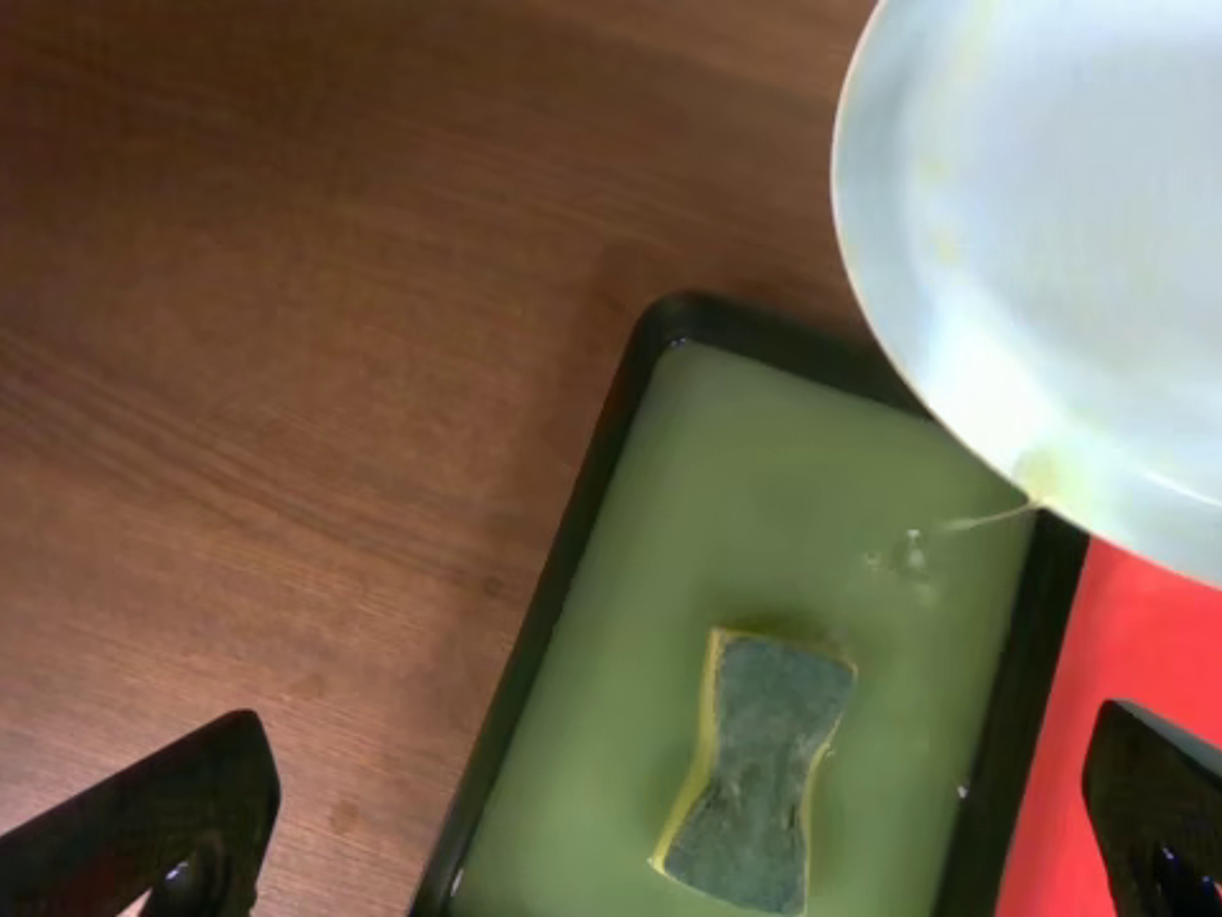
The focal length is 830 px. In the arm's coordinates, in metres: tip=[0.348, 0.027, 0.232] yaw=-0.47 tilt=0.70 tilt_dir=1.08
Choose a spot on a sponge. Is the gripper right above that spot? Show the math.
Sponge: pixel (731, 849)
Spot straight below the gripper: (671, 694)
Error right in the image ≈ 0.022 m
Error up in the image ≈ -0.053 m
Image right, in the arm's axes = (cos(yaw), sin(yaw)) = (cos(-0.47), sin(-0.47)) = (0.892, -0.453)
Image up, in the arm's axes = (-sin(yaw), cos(yaw)) = (0.453, 0.892)
Move = error right × image right + error up × image up = 0.022 × (0.892, -0.453) + (-0.053) × (0.453, 0.892) = (-0.004, -0.057) m
Goal = tip + move = (0.348, 0.027) + (-0.004, -0.057) = (0.344, -0.030) m
Length of the move = √((-0.004)² + (-0.057)²) = 0.057 m
Lined up (within 0.02 m)? 0.057 ≥ 0.02, so no
